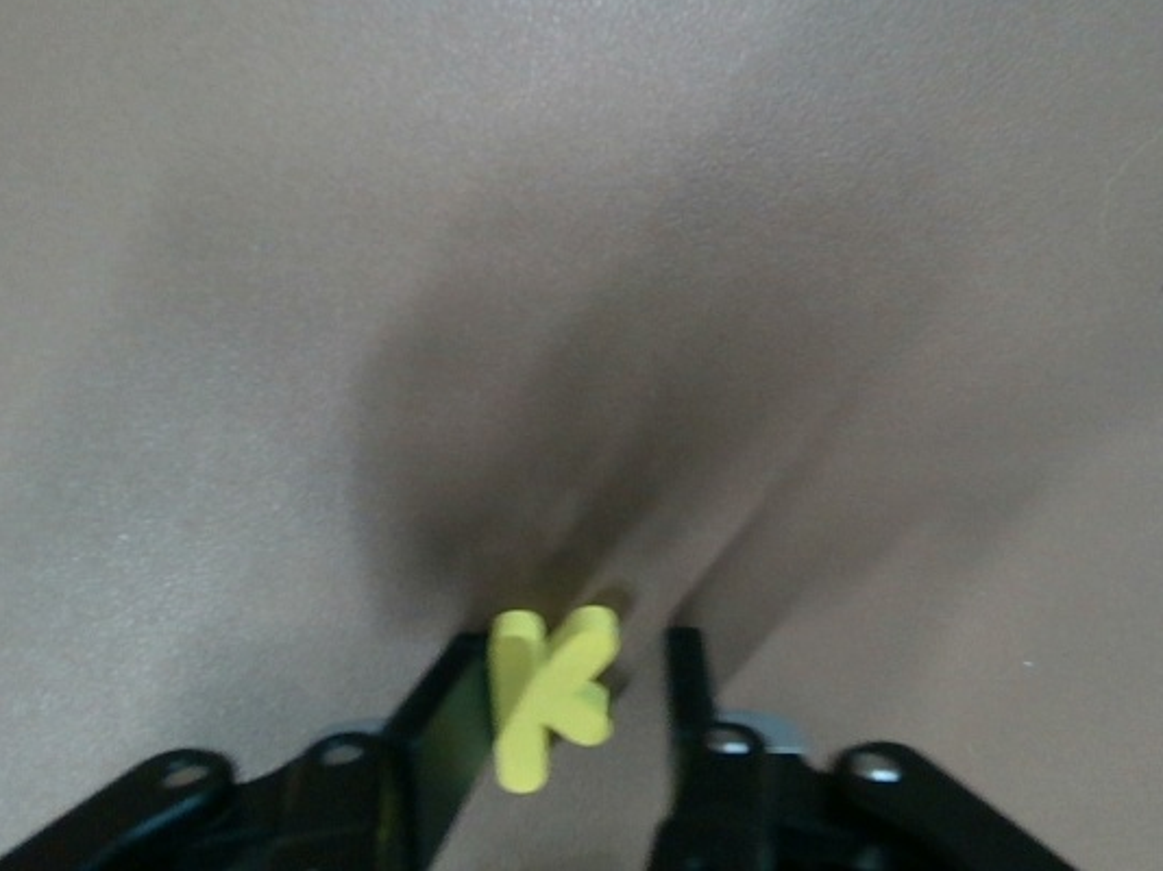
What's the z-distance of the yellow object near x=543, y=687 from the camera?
roughly 5.6 in
